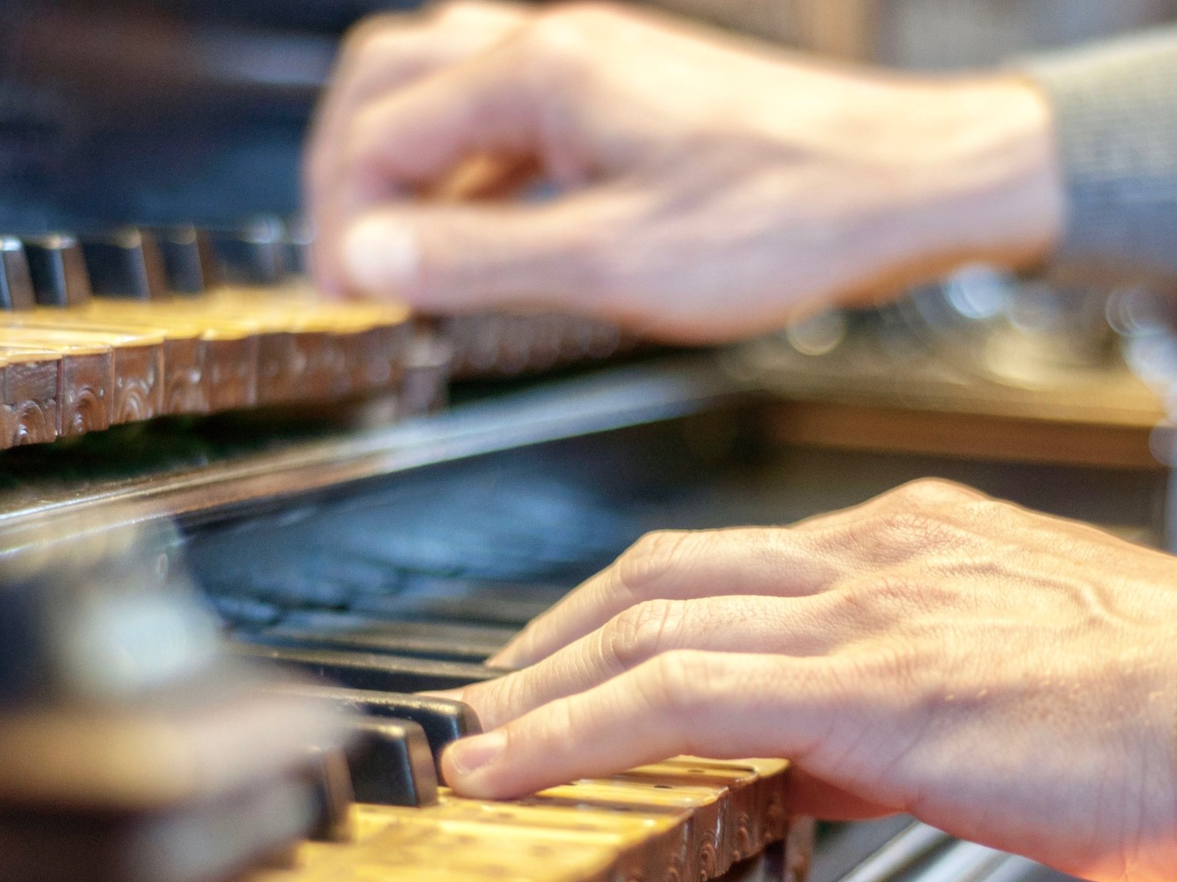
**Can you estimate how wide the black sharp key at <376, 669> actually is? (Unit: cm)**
0.9 centimetres

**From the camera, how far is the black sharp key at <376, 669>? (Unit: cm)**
67.2 centimetres

